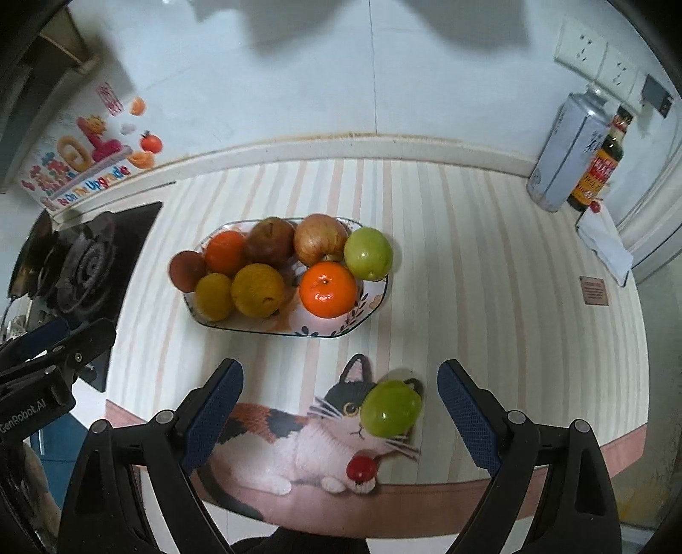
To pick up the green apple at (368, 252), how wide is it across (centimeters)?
5.1 cm
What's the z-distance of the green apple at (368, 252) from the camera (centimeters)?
26.7 cm
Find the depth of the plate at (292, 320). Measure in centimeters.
30.5 cm
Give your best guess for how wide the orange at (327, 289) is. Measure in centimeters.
6.1 cm
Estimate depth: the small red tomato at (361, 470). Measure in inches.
8.7 in
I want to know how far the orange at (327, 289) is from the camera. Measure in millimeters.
269 mm
